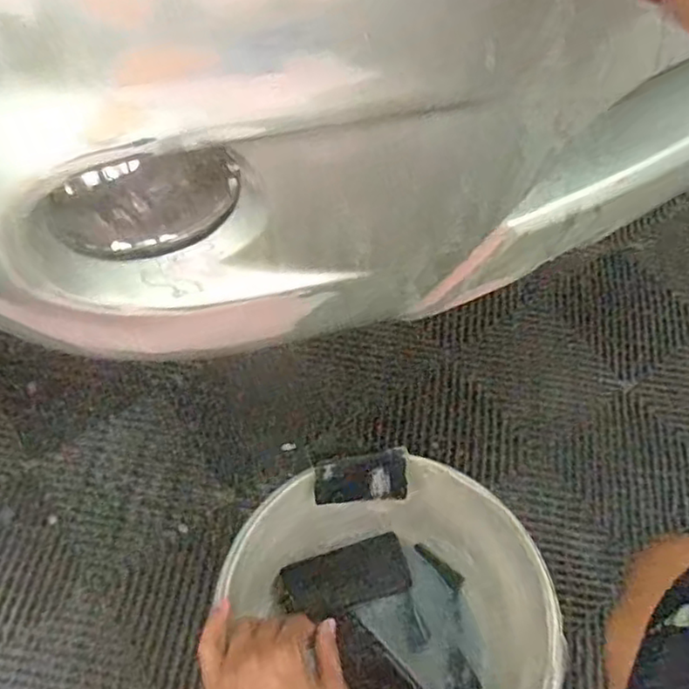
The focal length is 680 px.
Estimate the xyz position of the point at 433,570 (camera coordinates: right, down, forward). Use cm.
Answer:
(10.3, 26.5, 80.1)

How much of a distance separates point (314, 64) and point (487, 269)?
261 millimetres

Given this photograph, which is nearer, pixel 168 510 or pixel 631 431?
pixel 168 510

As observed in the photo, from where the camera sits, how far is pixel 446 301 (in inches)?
21.57

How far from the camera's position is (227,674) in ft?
1.765

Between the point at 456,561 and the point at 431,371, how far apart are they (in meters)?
0.345

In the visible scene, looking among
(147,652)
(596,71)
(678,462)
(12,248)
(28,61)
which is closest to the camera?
(28,61)

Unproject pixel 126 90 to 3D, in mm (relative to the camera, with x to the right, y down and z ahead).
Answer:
(-91, -107, 287)

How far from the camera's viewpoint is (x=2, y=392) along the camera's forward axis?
3.316 ft

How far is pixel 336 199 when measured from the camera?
40.3cm

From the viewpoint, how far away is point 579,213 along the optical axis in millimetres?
507

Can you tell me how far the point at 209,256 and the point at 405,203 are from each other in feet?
0.411

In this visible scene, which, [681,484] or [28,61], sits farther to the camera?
[681,484]

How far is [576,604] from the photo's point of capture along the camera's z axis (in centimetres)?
90.8

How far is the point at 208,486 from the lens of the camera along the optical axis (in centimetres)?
95.8

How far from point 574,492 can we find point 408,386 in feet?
0.931

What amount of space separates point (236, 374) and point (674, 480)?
67.5cm

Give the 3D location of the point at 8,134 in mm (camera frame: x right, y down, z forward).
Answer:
(-145, -90, 295)

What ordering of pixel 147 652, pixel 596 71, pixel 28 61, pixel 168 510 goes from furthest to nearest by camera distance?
pixel 168 510, pixel 147 652, pixel 596 71, pixel 28 61

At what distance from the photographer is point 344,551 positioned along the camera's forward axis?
0.806m

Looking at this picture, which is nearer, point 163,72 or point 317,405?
point 163,72

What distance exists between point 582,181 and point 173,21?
34.8cm

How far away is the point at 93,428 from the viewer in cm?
98.8
